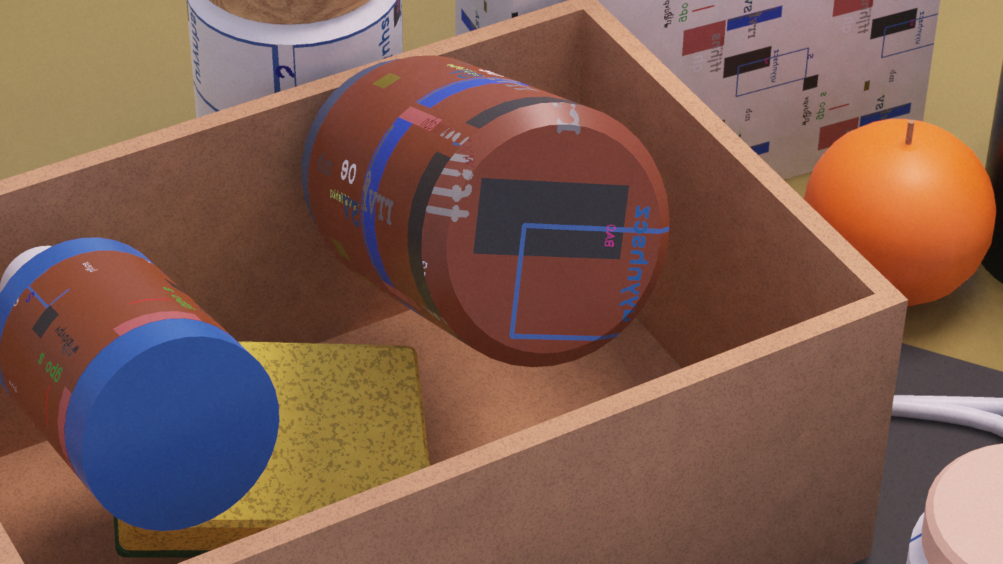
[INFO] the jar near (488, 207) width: 3 inches
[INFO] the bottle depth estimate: 30 inches
